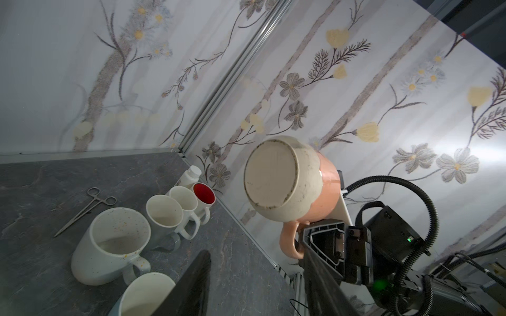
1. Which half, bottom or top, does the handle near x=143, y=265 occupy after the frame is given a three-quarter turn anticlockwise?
top
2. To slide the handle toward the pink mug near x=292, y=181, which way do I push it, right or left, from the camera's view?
right
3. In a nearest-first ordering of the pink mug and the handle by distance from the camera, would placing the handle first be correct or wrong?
wrong
